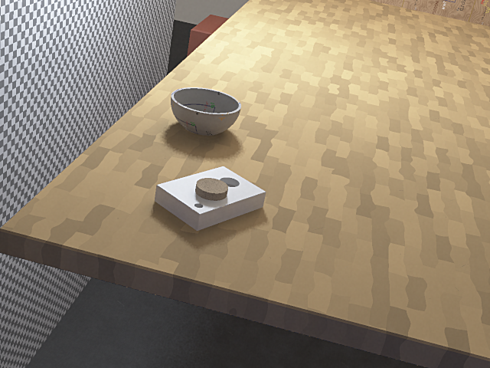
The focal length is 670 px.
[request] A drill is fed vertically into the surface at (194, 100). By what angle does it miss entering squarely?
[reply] 69°
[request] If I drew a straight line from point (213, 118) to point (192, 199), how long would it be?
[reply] 8.6 in
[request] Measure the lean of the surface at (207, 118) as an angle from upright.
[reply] 6°
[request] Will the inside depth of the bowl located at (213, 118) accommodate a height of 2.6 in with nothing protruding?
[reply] no
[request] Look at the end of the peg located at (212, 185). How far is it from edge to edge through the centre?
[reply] 1.5 in
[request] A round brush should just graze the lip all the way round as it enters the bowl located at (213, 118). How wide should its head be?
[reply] 3.8 in
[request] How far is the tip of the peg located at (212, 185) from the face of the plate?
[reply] 0.4 in
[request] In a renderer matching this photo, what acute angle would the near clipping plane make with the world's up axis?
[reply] 27°
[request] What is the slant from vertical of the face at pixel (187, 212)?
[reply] 0°
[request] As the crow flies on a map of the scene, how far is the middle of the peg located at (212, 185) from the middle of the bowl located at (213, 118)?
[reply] 9.6 in
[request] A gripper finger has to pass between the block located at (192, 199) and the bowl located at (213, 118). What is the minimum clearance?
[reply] 4.7 in
